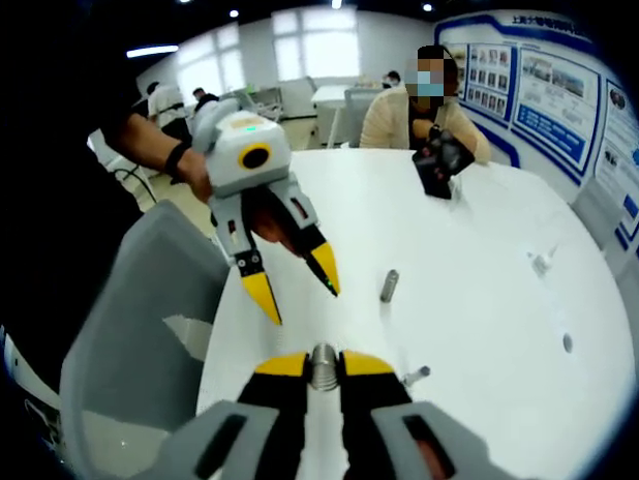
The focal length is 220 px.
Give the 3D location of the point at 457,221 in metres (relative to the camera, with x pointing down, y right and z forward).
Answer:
(-0.040, 0.280, 0.378)

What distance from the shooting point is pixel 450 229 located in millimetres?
365

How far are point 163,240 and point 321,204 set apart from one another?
302 mm

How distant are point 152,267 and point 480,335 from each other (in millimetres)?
462

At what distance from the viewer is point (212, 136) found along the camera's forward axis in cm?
14.4

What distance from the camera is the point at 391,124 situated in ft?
2.317

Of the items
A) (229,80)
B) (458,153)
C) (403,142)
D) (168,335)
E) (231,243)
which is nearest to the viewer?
(231,243)

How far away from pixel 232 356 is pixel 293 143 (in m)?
3.013

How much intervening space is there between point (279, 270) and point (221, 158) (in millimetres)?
210

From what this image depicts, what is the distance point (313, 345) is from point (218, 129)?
24.4 cm

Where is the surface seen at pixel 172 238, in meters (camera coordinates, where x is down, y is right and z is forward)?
(-0.005, -0.215, 0.265)

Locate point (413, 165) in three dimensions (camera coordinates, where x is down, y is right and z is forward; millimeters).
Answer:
(-220, 268, 562)

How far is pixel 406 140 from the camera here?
2.314ft

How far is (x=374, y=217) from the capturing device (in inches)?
15.74

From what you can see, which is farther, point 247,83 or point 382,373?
point 247,83

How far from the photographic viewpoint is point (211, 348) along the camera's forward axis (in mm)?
236

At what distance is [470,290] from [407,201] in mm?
233

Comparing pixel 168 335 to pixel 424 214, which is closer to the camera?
pixel 168 335

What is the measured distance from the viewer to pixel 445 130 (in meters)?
0.479

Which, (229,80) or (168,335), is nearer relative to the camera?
(168,335)

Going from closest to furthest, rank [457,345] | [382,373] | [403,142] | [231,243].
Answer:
[382,373] < [231,243] < [457,345] < [403,142]

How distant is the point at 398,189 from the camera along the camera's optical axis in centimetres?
46.8

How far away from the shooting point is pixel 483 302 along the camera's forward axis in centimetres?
24.9
